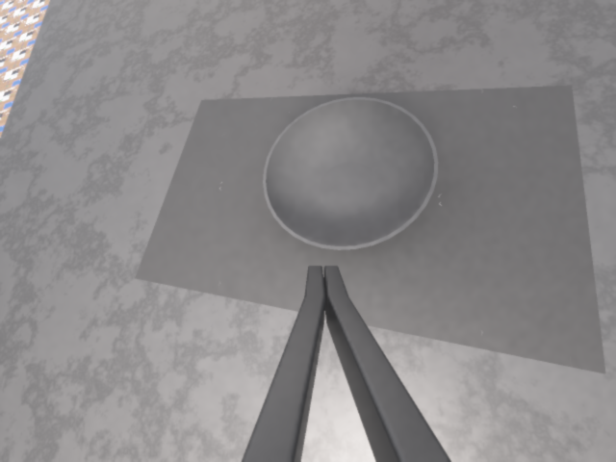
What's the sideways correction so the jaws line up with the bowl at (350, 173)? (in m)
right 0.041 m
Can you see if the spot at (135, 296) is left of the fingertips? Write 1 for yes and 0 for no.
1
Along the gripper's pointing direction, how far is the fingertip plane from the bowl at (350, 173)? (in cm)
17.2 cm
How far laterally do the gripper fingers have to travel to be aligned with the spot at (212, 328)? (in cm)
left 10.6 cm
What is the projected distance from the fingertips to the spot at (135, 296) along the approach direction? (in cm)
13.4 cm
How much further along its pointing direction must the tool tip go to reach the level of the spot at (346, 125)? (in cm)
19.3 cm
